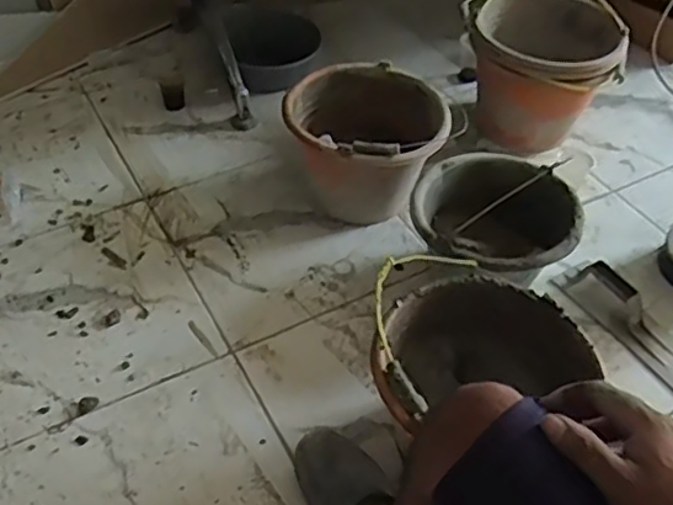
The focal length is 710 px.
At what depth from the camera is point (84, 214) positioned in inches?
51.90

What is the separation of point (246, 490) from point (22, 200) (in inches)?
29.14

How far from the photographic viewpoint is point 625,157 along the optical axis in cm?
149.9

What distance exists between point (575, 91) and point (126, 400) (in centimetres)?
96.7

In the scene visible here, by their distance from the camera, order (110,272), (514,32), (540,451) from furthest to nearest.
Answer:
(514,32) > (110,272) > (540,451)

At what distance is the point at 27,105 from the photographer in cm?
157.8

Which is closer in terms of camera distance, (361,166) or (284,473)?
(284,473)

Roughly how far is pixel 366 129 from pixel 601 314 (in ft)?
1.76

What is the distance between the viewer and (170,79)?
1.54 m

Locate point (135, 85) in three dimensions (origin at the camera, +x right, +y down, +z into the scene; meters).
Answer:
(-0.465, -0.385, 1.626)

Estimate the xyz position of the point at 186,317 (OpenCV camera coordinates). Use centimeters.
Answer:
(-24.8, 10.7, 115.4)

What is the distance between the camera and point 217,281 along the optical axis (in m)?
1.21

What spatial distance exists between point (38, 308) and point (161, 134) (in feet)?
1.66

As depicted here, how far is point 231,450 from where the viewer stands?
993 mm

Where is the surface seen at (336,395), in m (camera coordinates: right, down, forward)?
(-0.001, 0.216, 1.065)

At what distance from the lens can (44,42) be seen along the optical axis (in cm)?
166.1

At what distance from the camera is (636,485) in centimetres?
42.9

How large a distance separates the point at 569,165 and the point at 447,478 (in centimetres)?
102.7

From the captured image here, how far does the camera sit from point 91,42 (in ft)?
5.64

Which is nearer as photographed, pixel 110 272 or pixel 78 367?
pixel 78 367

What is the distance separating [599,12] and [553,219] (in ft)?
1.78

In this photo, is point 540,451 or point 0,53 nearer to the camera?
point 540,451

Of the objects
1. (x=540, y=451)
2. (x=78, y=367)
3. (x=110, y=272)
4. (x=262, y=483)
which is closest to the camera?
(x=540, y=451)
